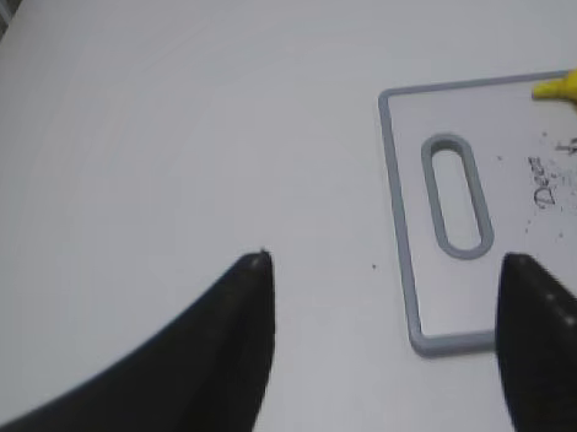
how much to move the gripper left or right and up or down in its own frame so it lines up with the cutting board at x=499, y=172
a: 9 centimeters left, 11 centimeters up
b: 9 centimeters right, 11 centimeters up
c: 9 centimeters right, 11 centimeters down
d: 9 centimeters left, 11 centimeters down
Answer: c: 9 centimeters right, 11 centimeters down
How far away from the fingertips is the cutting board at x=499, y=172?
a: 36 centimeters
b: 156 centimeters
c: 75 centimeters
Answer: a: 36 centimeters
